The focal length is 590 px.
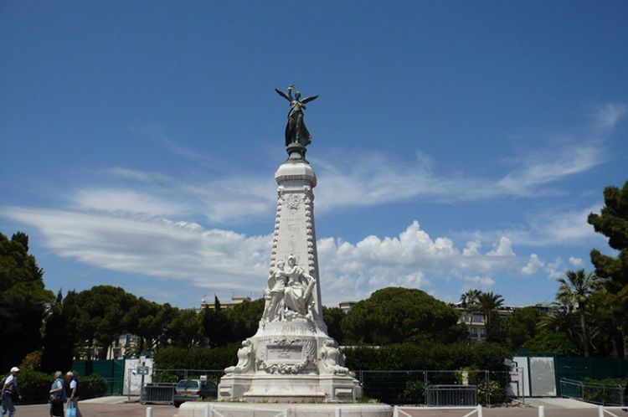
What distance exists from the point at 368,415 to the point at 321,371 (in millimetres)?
4445

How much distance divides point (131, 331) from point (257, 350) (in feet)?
121

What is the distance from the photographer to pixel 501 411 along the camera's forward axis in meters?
24.0

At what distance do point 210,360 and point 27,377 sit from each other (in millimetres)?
8919

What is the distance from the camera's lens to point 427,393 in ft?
90.6

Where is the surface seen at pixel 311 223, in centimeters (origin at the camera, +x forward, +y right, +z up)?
(2027, -10, -54)

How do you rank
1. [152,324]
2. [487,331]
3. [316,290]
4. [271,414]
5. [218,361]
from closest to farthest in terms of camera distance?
[271,414] → [316,290] → [218,361] → [152,324] → [487,331]

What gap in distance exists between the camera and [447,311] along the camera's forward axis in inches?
2019

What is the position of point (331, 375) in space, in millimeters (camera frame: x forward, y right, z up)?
(17547, 514, -5003)

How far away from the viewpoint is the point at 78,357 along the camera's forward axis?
49406 mm

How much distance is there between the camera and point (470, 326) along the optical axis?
79438 mm

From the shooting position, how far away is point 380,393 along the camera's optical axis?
2939cm

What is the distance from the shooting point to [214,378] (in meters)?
30.1

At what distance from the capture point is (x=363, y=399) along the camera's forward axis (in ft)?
58.2

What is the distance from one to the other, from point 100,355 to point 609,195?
47865 mm

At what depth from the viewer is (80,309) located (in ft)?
164

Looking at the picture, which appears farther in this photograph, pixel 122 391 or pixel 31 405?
pixel 122 391

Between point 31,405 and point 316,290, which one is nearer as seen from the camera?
point 316,290

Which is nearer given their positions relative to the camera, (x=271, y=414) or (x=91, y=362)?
(x=271, y=414)

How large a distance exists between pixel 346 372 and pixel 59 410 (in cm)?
849

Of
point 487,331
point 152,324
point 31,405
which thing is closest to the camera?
point 31,405

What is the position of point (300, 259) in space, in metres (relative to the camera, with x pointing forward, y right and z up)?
(19.69, -0.46, -1.73)

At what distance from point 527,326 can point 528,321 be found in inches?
20.9
